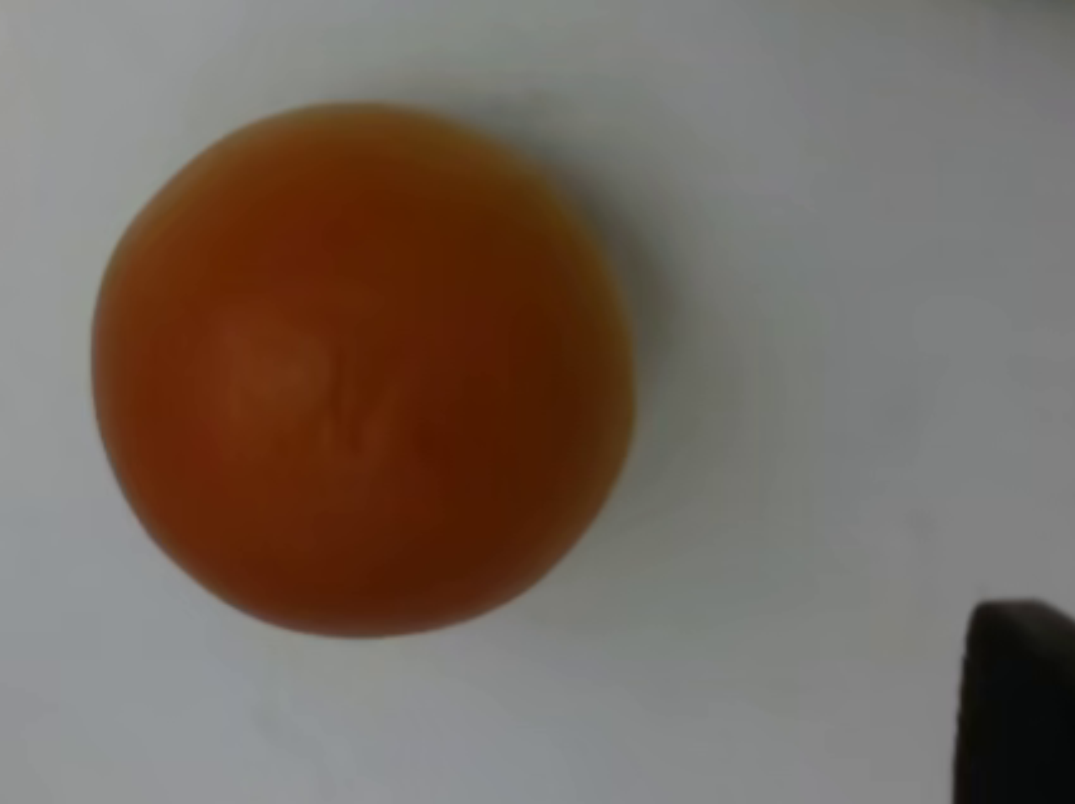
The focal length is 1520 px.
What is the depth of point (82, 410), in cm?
22.1
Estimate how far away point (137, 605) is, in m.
0.226
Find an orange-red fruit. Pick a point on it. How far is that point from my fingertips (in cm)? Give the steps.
Where the fingertips would meet: pixel (441, 697), depth: about 12.0 cm
Orange-red fruit: pixel (362, 367), depth: about 16.0 cm
Forward = object depth - fingertip depth = 16.0 - 12.0 = 4.0 cm
Right of the fingertips: about -0.7 cm
Down from the fingertips: about -2.4 cm
Total distance = sqrt(forward^2 + right^2 + down^2) = sqrt(4.0^2 + (-0.7)^2 + (-2.4)^2) = 4.7 cm
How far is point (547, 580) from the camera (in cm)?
21.7
